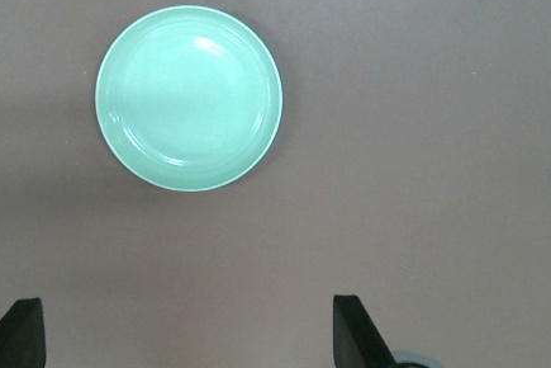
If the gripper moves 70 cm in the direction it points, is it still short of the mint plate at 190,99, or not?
no
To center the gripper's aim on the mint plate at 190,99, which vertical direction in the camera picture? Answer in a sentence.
Nudge it up.
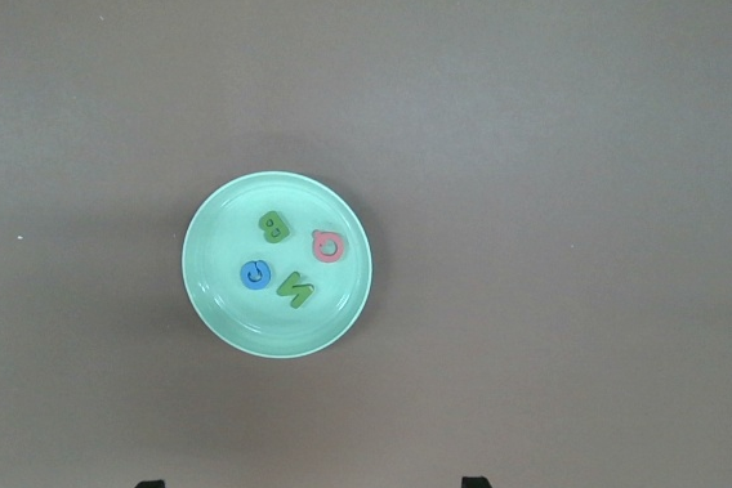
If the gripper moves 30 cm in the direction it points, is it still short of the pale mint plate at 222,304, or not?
yes
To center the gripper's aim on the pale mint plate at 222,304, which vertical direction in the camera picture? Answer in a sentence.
Nudge it up.
